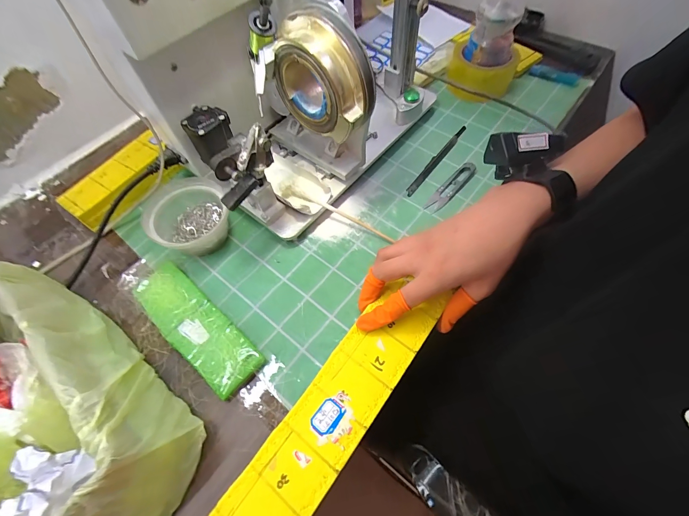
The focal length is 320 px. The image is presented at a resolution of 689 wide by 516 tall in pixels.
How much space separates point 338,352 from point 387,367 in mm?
50

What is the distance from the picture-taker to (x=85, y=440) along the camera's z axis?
225 mm

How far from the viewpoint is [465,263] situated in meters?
0.286

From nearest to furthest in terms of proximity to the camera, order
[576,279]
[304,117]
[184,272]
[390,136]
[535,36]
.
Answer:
1. [576,279]
2. [304,117]
3. [184,272]
4. [390,136]
5. [535,36]

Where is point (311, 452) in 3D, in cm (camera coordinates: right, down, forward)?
(-2.9, 16.7, 27.4)

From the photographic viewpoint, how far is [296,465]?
0.270 m

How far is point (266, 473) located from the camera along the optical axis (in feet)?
0.880

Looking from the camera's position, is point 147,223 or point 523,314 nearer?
point 523,314

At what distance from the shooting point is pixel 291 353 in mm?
340

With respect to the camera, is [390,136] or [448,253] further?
[390,136]

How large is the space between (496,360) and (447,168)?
266mm

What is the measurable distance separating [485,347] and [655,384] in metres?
0.143

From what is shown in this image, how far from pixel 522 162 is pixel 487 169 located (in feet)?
0.507

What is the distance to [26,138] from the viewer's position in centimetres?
45.3

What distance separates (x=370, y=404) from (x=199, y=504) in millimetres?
174

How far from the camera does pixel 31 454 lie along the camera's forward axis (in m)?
0.227

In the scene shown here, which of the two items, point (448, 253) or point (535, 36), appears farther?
point (535, 36)

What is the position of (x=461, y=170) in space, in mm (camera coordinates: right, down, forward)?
(164, -123, 445)

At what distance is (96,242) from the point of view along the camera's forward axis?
0.434m

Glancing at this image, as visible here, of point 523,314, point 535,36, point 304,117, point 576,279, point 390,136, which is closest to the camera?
point 576,279

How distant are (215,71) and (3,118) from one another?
0.305 meters

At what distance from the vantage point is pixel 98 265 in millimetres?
409

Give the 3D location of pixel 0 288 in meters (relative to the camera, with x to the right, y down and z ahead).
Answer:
(-0.300, 0.027, 0.278)
